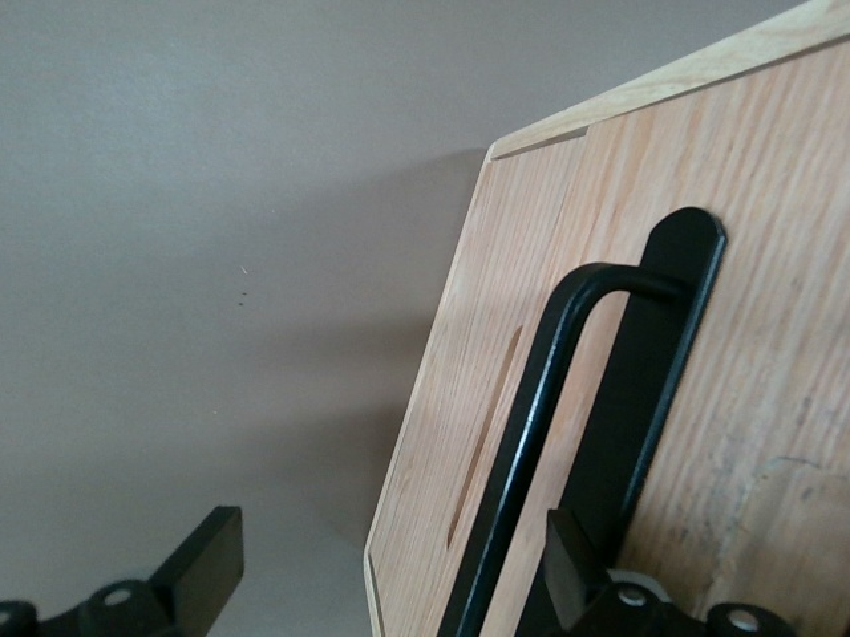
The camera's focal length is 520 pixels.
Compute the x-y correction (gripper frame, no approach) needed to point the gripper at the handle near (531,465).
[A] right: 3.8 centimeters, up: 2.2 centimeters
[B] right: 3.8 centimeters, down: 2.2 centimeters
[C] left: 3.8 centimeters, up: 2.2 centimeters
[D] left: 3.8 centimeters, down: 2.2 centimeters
A
